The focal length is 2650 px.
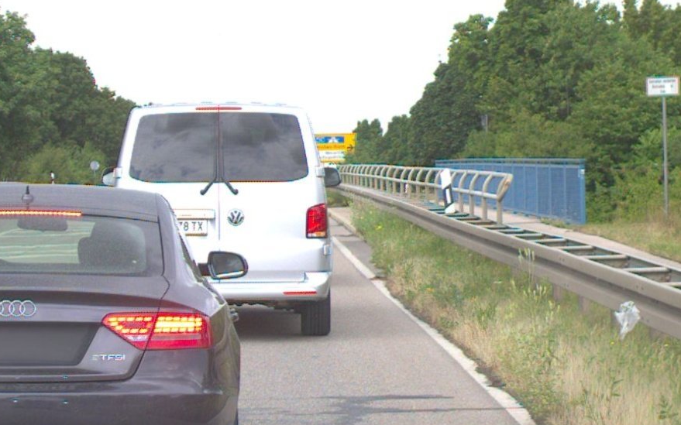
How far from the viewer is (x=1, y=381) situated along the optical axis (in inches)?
401

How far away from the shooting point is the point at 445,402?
16642 millimetres

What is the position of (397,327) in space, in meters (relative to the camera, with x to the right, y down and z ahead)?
(0.50, 1.01, 23.48)

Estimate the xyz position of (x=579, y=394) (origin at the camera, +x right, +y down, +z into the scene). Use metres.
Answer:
(1.37, 1.04, 15.31)

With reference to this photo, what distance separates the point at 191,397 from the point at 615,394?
5.13 meters

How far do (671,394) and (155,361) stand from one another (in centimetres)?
480

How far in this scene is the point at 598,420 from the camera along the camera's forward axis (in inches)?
576

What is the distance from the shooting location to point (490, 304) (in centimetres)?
2304

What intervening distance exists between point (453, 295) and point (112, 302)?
15.6 meters

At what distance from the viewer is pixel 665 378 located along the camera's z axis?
15.1 m

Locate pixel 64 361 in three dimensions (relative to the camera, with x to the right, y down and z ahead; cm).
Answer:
(-106, 57, 1023)

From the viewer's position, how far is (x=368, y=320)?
24.6 metres

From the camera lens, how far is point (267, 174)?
21.5m

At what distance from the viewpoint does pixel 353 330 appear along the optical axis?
2265cm

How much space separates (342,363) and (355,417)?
3.87 meters

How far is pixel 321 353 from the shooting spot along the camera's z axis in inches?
800

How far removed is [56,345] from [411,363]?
9.34m

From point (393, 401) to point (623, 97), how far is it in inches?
2501
